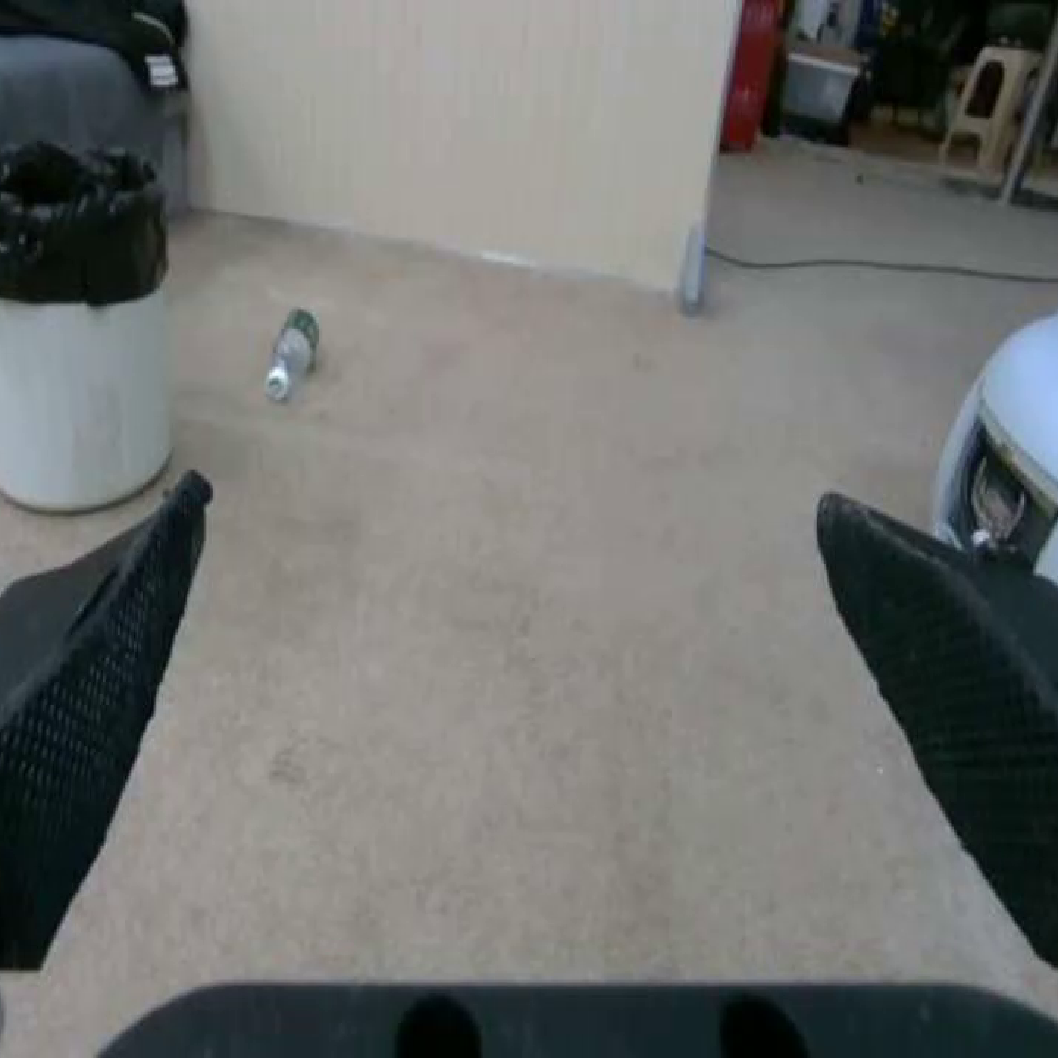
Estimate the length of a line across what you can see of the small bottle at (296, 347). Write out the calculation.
Physical size ~ 13.8 cm
Opposite edges: (282, 399), (307, 310)
Size in the image = sqrt((307 - 282)**2 + (399 - 310)**2) = 92 px
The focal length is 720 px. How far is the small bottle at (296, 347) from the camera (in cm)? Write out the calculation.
Depth = focal length * physical size / size in the image = 720 * 13.8 / 92 = 108.0 cm
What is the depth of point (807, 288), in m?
1.710
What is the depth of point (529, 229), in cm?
161.5
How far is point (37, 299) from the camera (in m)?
0.681
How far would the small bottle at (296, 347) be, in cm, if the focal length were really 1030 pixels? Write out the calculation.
Depth = focal length * physical size / size in the image = 1030 * 13.8 / 92 = 154.5 cm
